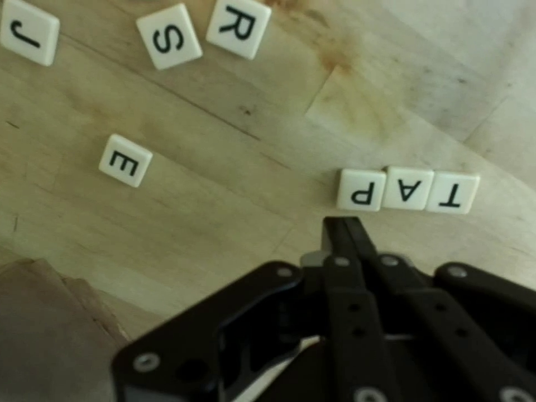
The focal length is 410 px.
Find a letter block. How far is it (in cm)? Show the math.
Location: (127, 158)
Edge pixels: (104, 150), (146, 171)
Apparent size = √((146 - 104)² + (171 - 150)²) = 47 px
Actual size ≈ 1.9 cm
Depth = focal length · actual size / apparent size = 410 · 1.9 / 47 = 16.6 cm
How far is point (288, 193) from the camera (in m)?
0.183
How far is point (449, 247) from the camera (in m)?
0.191
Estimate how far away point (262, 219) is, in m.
0.191
